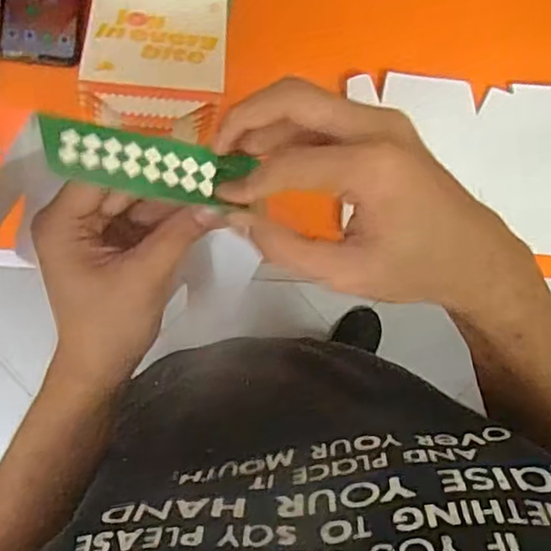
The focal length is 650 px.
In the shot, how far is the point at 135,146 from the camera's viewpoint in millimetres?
294

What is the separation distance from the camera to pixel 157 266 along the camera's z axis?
31.4 centimetres

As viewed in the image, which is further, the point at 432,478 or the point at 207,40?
the point at 207,40

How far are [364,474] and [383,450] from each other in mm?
19

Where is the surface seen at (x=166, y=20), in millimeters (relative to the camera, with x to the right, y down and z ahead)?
(-89, -207, 519)

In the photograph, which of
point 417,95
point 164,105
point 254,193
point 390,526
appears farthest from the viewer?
point 417,95

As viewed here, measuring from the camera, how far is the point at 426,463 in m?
0.287

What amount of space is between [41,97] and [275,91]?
1.456 ft

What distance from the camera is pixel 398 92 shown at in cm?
67.5

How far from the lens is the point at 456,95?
2.260 feet

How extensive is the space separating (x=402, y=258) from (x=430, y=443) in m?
0.092

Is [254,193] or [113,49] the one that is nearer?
[254,193]

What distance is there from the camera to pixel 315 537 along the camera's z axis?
10.15 inches

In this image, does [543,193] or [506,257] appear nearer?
[506,257]

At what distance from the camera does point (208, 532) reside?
26.2 cm

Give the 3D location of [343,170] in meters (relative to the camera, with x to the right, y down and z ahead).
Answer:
(0.029, -0.045, 0.275)

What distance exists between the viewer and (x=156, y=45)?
50.0cm

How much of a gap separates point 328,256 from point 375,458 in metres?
0.095

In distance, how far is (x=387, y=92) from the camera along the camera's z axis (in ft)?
2.225

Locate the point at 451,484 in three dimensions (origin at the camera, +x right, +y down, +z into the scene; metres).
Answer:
(0.072, 0.086, 0.270)

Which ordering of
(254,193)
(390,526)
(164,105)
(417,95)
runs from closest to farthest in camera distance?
(390,526) < (254,193) < (164,105) < (417,95)

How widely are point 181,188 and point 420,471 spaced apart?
0.541 ft

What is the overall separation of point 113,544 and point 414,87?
0.554m
